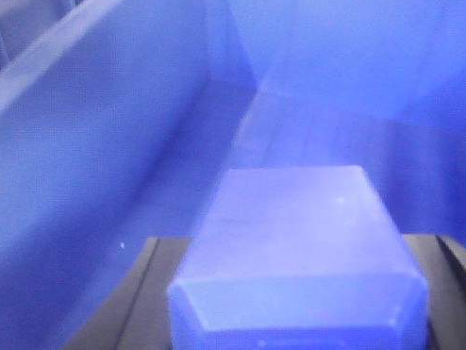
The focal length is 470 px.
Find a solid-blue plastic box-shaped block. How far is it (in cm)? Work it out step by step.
Location: (299, 286)
Opposite edges: (177, 274), (421, 274)
Size in the image = 421 - 177 = 244 px
Real size: about 3.8 cm
Depth = focal length * real size / size in the image = 470 * 3.8 / 244 = 7.3 cm
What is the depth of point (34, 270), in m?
0.277
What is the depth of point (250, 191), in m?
0.104
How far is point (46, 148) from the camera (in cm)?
26.4
